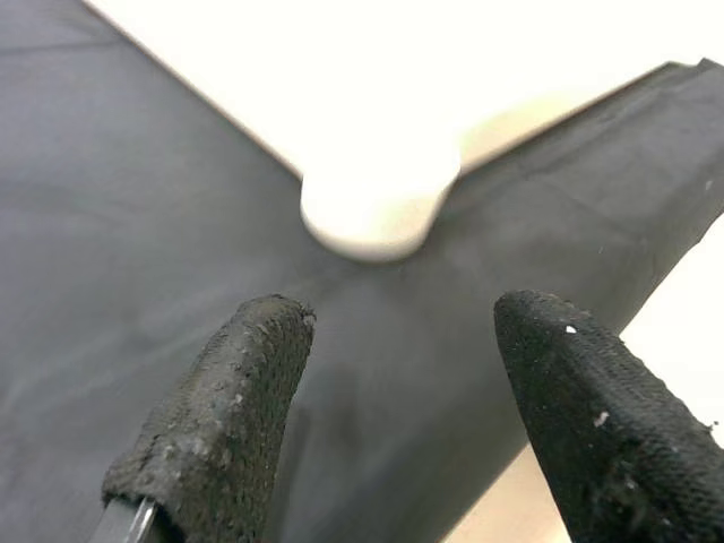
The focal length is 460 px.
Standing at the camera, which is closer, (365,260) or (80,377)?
(80,377)

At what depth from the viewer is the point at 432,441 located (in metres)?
0.147

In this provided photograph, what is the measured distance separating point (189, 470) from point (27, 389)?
0.339ft

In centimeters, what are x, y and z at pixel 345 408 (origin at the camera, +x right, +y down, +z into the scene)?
(-0.7, 4.3, 14.5)

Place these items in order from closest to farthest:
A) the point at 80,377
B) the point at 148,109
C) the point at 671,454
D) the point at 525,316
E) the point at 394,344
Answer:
the point at 671,454
the point at 525,316
the point at 80,377
the point at 394,344
the point at 148,109

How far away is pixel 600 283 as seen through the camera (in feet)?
0.737

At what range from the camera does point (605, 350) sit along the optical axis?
0.231 feet

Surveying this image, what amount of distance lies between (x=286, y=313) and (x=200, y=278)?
0.294 ft

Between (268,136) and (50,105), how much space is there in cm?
10.4

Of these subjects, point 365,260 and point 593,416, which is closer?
point 593,416

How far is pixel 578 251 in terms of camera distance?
0.232 m

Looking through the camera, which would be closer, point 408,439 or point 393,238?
point 408,439

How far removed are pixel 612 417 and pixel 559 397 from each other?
0.51 inches

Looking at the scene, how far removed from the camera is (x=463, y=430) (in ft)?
0.509

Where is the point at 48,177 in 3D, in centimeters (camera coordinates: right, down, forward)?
(-12.9, -3.9, 18.3)

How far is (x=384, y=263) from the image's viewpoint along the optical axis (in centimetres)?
19.0

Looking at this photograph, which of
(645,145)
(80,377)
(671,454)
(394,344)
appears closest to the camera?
(671,454)

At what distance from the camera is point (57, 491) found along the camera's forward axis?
0.365 feet

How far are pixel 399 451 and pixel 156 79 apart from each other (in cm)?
23.2

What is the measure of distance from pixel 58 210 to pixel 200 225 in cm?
5.2

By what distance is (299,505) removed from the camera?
0.403ft

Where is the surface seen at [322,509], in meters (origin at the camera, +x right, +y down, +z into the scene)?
(-0.013, 0.064, 0.124)

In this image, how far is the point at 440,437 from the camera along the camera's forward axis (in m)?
0.150
